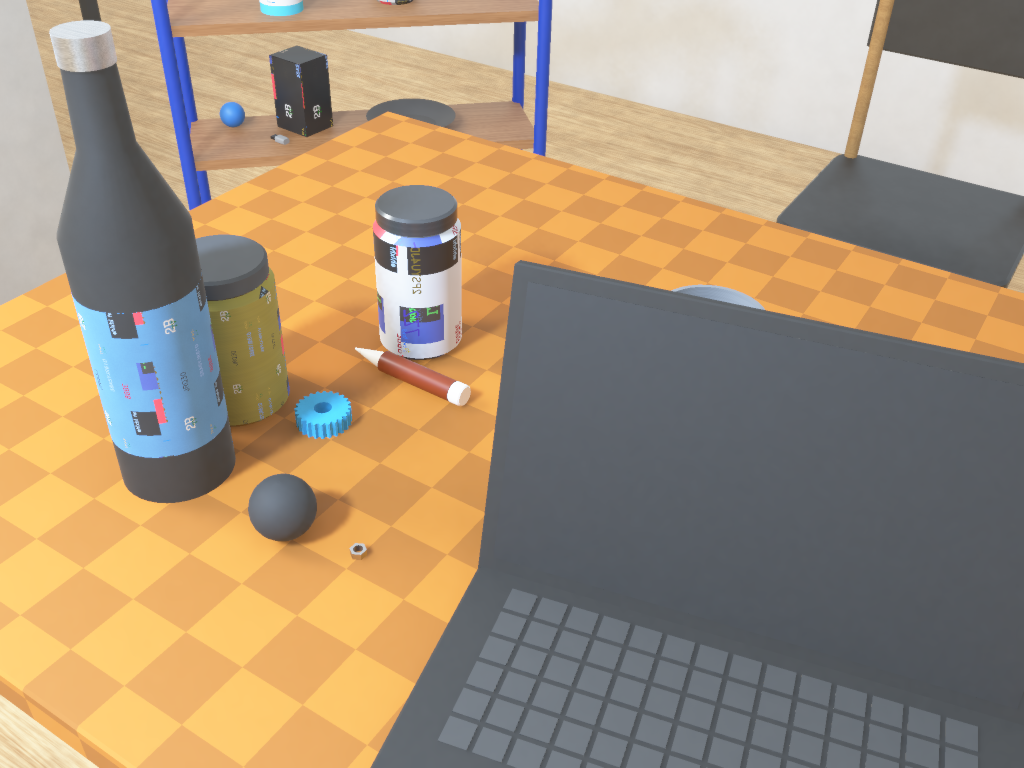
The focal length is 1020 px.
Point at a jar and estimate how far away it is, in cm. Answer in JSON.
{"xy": [418, 271], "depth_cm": 76.2}
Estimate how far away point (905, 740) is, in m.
0.534
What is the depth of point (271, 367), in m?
0.729
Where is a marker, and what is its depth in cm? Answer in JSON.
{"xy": [418, 376], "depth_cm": 77.7}
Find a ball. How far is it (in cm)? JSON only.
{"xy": [282, 507], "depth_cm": 62.8}
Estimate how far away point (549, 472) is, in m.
0.588
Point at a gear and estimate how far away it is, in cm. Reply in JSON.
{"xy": [323, 414], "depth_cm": 73.9}
